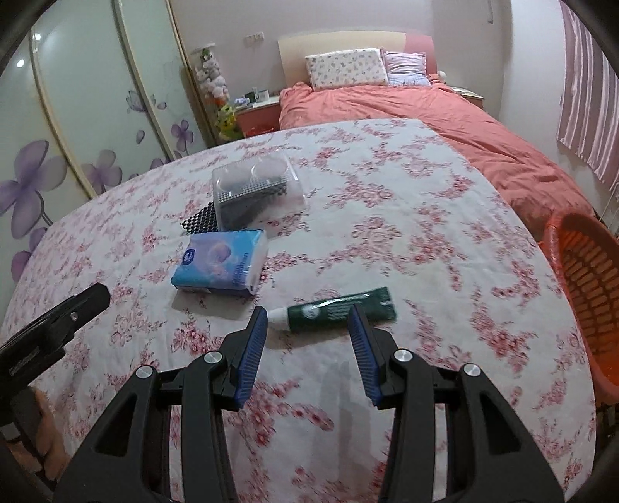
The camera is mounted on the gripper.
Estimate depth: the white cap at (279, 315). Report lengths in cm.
about 13.9 centimeters

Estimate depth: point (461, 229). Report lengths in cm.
about 17.7 centimeters

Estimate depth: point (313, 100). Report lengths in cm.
about 142.5 centimeters

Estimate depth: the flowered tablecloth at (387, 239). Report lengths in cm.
about 18.3 centimeters

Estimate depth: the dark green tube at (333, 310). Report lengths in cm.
about 13.7 centimeters

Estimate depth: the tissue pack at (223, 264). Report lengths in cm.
about 16.2 centimeters

